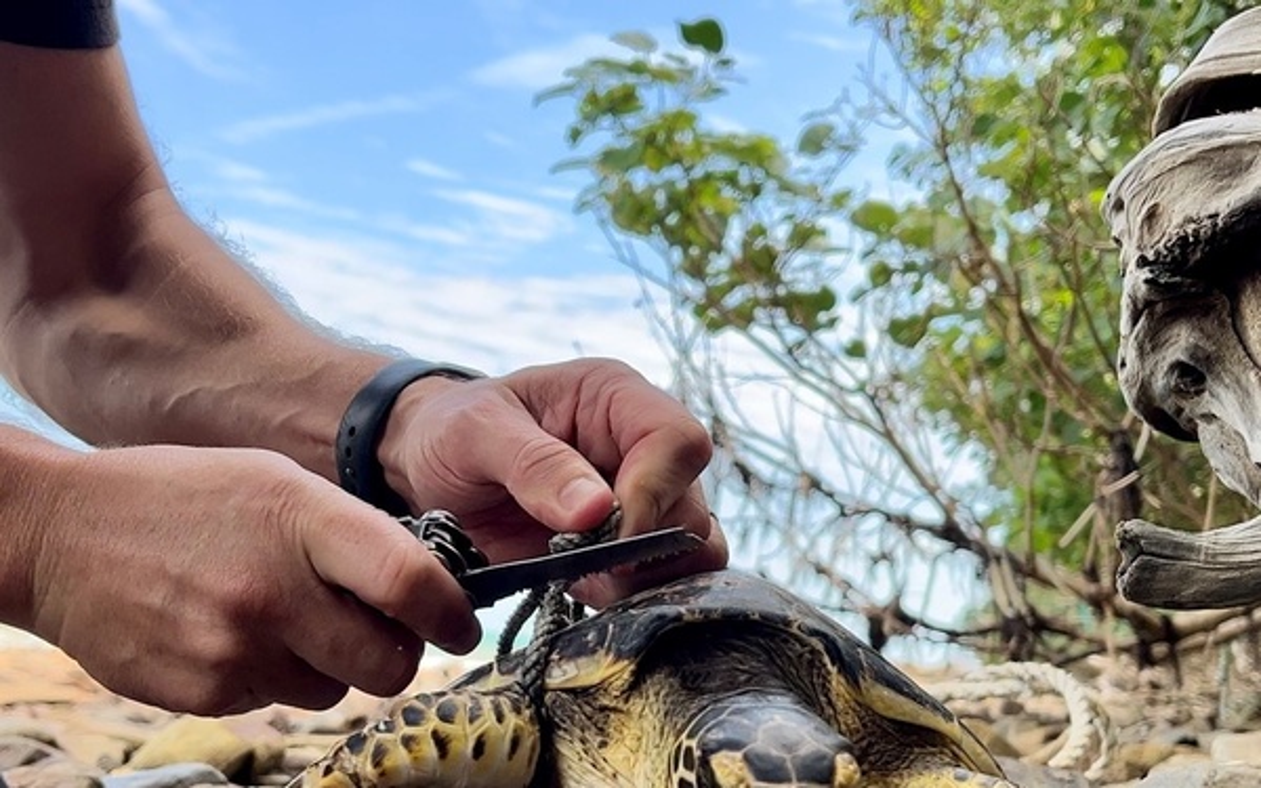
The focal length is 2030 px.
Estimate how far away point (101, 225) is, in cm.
87.9
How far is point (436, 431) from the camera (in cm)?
71.2
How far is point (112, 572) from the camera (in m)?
0.57
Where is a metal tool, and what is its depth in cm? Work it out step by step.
Location: (536, 568)
Endpoints: (438, 557), (703, 543)
Size in the image = √((703 − 438)² + (557 − 543)²) = 265 px
Physical size ≈ 7.9 cm
Depth = focal length × physical size / size in the image = 2030 × 7.9 / 265 = 60.5 cm
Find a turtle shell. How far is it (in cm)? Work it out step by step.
Location: (730, 604)
Endpoints: (461, 679), (986, 751)
Size in the image = √((986 − 461)² + (751 − 679)²) = 530 px
Physical size ≈ 18.0 cm
Depth = focal length × physical size / size in the image = 2030 × 18.0 / 530 = 68.9 cm
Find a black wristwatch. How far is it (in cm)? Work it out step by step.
Location: (373, 427)
Endpoints: (349, 492), (415, 360)
Size in the image = √((415 − 349)² + (492 − 360)²) = 148 px
Physical size ≈ 5.5 cm
Depth = focal length × physical size / size in the image = 2030 × 5.5 / 148 = 75.4 cm
